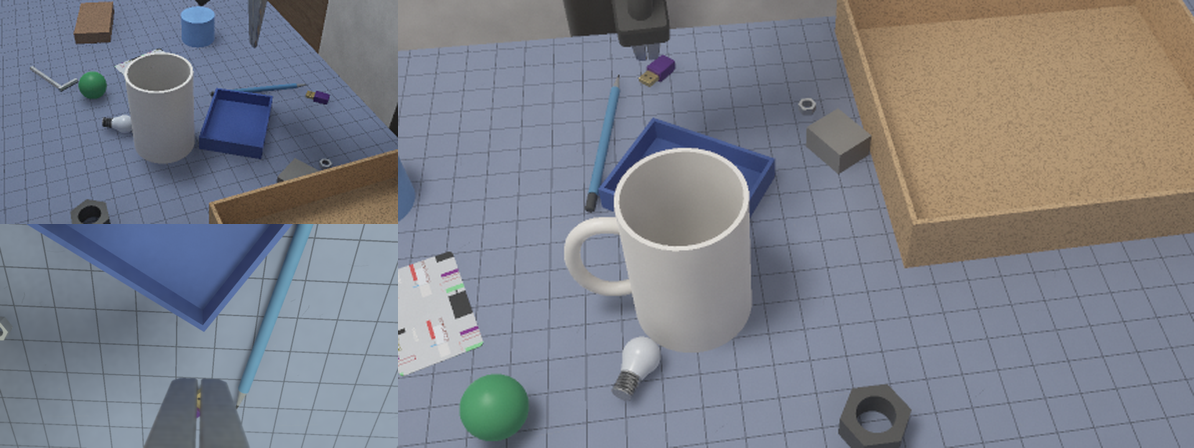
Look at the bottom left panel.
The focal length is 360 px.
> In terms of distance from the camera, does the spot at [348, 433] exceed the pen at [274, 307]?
yep
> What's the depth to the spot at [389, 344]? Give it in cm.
Around 22.3 cm.
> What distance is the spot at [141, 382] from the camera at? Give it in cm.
It's roughly 24.0 cm from the lens.
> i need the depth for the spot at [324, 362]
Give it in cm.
Close to 23.0 cm.
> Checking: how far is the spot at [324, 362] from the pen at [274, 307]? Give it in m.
They're about 0.058 m apart.
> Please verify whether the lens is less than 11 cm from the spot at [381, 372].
nope
